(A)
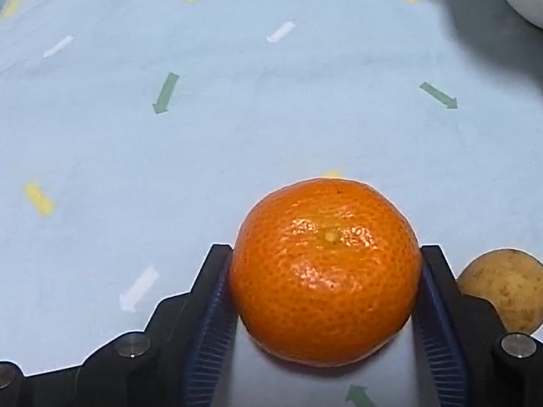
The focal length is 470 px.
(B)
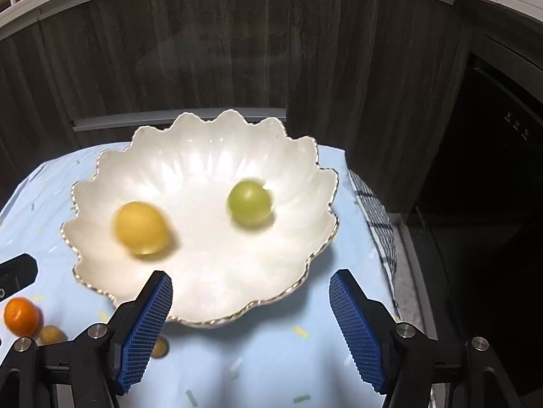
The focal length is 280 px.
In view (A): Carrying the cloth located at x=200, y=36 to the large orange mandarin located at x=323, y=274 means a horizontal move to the right in the frame.
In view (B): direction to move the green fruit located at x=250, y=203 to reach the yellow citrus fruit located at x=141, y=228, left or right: left
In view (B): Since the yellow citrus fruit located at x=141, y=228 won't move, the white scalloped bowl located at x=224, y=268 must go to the left in the image to meet it.
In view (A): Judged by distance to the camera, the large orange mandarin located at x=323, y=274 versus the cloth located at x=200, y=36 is closer.
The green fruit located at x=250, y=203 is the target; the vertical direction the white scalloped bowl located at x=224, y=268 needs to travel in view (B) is up.
